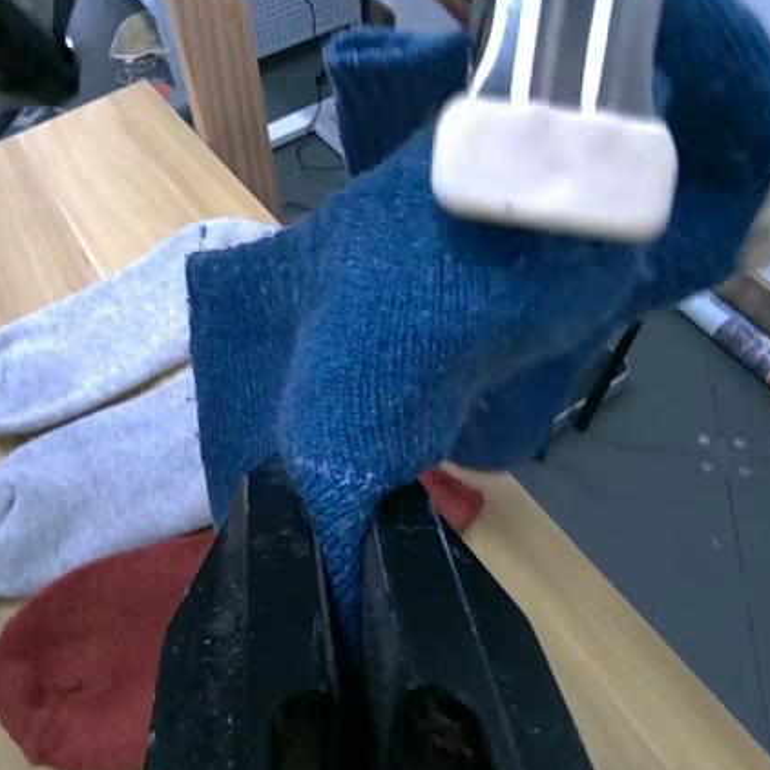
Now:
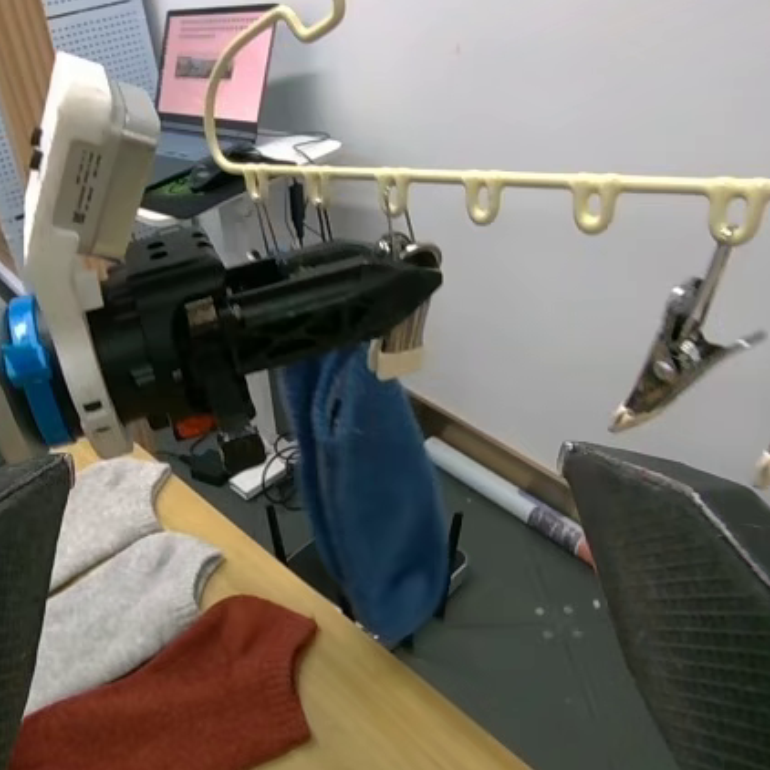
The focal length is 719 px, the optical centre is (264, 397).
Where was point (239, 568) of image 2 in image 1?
hidden
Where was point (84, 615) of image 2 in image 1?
[163, 435]
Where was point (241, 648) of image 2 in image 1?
hidden
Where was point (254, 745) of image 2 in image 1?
hidden
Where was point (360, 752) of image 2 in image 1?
hidden
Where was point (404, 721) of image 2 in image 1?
[587, 667]
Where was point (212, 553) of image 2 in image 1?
hidden
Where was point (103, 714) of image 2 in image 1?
[172, 580]
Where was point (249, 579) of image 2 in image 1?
hidden
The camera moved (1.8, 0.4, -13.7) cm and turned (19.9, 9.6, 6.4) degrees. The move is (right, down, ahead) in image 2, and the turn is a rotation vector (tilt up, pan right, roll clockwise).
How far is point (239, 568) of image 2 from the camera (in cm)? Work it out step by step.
Same point in image 1: hidden, so can't triangulate
Depth ≈ 45.0 cm
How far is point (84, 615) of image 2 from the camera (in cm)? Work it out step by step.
Same point in image 1: (163, 435)
Lens distortion: small
With the camera's turn undone = (163, 435) rotated by (-19.9, -9.6, -6.4) degrees = (41, 729)
Shift in y = 729 - 615 = 114 px
Pixels from centre = 729 - 397 = 332 px
Depth = (focal length · move down - pixels from centre · move ahead) / shift = (719 · 0.4 - 332 · (-13.7)) / 114 = (287.6 - (-4548.4)) / 114 = 4836 / 114 = 42.4 cm
